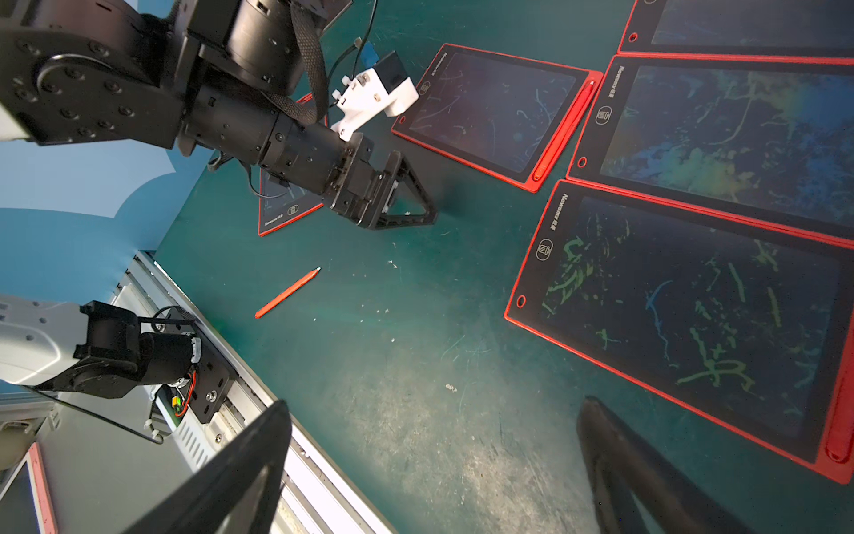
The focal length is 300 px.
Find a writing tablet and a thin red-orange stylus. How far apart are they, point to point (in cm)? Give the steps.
Writing tablet: pixel (707, 305), depth ≈ 23.6 cm
Thin red-orange stylus: pixel (307, 279), depth ≈ 40.7 cm
Offset across the image ≈ 38.4 cm
Depth offset = 40.7 − 23.6 = 17.1 cm
Distance = √(offset across the image² + depth offset²) = √(38.4² + 17.1²) = 42.0 cm
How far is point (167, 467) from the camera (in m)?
0.407
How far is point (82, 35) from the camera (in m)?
0.154
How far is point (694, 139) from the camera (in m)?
0.274
